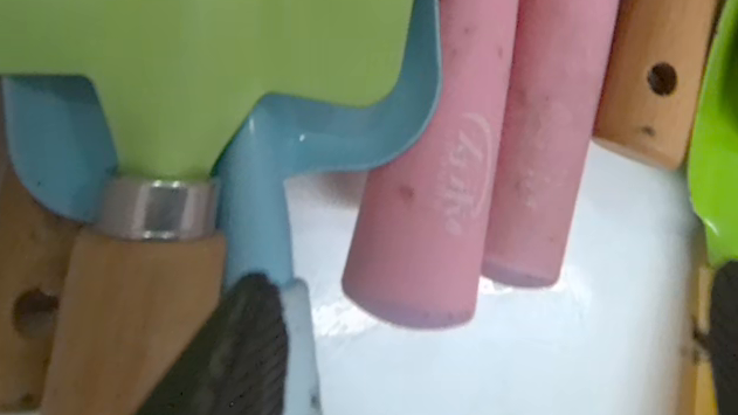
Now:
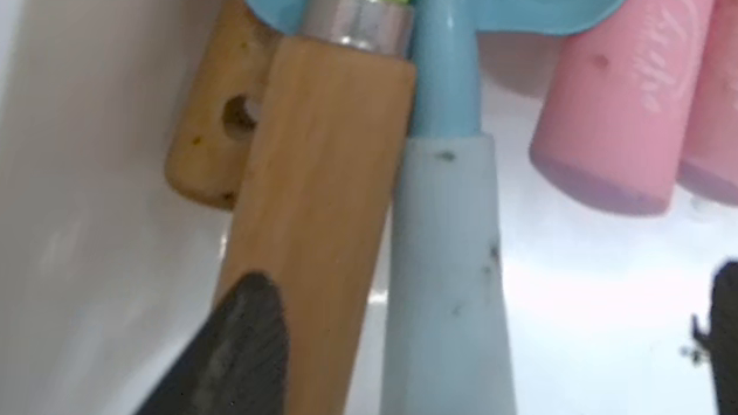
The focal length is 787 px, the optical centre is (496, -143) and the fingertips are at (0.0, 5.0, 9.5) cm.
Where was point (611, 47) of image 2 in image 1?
[414, 176]
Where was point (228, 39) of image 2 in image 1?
[13, 230]
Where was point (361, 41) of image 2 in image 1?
[165, 231]
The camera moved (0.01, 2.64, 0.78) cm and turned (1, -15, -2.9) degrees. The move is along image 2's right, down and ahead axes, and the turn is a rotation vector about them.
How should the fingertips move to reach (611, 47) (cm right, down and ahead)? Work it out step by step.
In image 1: (414, 176)
Lens distortion: small
With the camera's turn undone = (414, 176) rotated by (-1, 15, 2.9) degrees = (605, 194)
Disparity in y = 194 - 47 = 147 px
Pixels from centre = 194 - (-143) = 337 px
Depth = (focal length * move down - pixels from centre * move ahead) / disparity = (787 * 2.64 - 337 * 0.78) / 147 = (2077.68 - 262.86) / 147 = 1814.82 / 147 = 12.3 cm
Right of the camera ~ 1.8 cm
Down from the camera ~ 2.8 cm
Offset = (right, down, depth) - fingertips = (1.8, 2.8, 12.3) - (0.0, 5.0, 9.5) = (1.8, -2.2, 2.8) cm
If I closed now, would that point be between the fingertips? no
